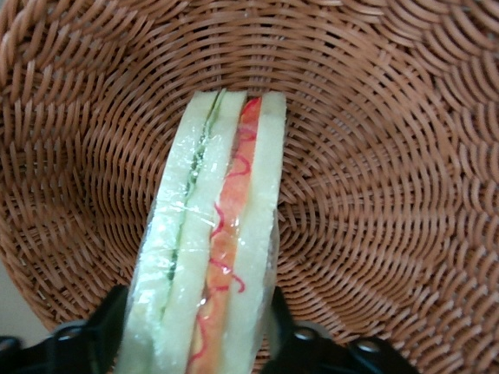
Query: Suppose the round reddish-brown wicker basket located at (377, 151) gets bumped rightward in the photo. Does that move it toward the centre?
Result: No
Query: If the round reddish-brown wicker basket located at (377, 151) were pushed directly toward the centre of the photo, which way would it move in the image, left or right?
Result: Left
